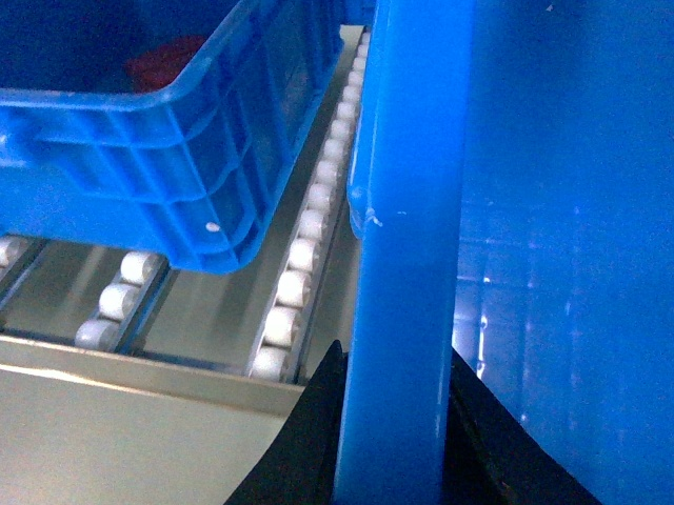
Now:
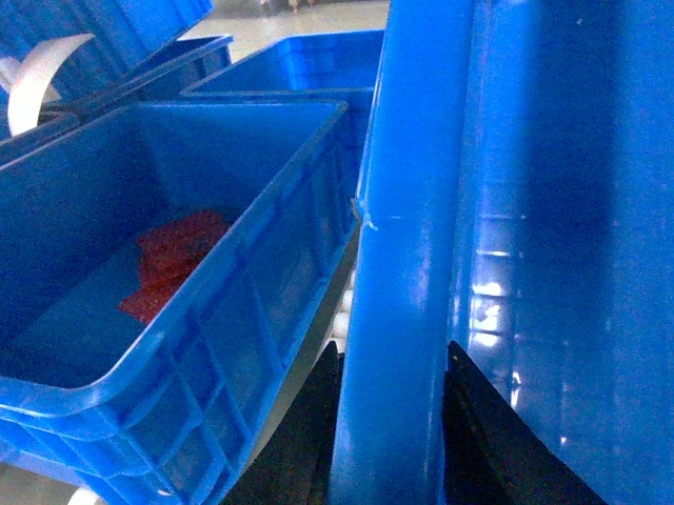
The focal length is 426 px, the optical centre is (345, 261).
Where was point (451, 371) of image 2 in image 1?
on the gripper
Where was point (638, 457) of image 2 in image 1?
[585, 212]
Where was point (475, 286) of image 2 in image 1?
hidden
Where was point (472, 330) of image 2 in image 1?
hidden
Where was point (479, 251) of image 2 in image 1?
hidden
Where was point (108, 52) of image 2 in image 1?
out of view
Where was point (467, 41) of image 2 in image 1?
out of view
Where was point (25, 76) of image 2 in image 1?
out of view
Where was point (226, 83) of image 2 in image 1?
out of view
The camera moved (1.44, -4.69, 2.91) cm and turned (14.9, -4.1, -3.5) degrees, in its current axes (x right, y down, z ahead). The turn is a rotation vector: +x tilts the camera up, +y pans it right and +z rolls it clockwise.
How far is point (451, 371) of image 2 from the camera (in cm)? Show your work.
Same point in image 1: it moves with the camera, so can't triangulate
Depth ~ 7.7 cm
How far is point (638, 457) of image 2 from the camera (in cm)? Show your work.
Same point in image 1: (585, 212)
Lens distortion: small
Without the rotation = (585, 212) rotated by (-14.9, 4.1, 3.5) degrees = (629, 340)
Disparity in y = 340 - 457 = -117 px
Pixels from centre = 340 - 261 = 79 px
Depth = (focal length * move down - pixels from centre * move ahead) / disparity = (426 * (-4.69) - 79 * 2.91) / (-117) = (-1997.94 - 229.89) / (-117) = -2227.83 / (-117) = 19.0 cm
